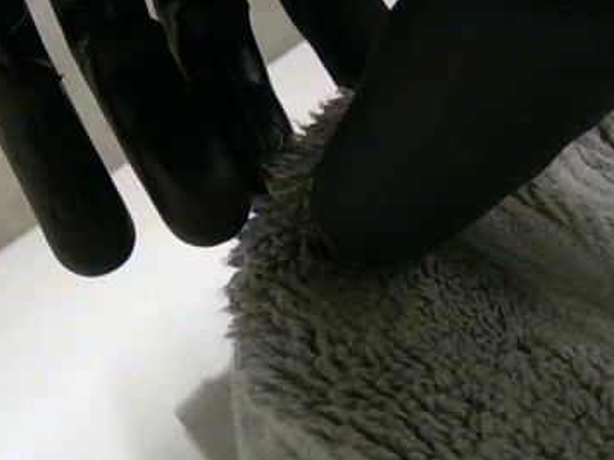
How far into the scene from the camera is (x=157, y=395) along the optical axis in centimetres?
28.4

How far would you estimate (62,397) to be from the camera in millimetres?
319

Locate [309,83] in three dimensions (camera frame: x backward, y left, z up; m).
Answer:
(-0.518, -0.001, 0.111)

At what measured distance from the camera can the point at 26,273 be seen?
1.566ft

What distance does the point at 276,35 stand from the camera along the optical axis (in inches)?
23.94

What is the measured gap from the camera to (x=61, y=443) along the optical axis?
0.951 feet

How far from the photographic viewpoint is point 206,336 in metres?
0.305

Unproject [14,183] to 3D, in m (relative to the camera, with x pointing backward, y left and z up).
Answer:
(-0.543, 0.238, 0.038)

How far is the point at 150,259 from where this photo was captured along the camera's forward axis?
39.7cm

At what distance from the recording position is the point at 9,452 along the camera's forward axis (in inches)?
11.89

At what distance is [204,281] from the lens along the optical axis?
34.7cm

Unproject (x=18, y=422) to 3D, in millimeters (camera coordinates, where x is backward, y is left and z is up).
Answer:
(-320, 140, -94)
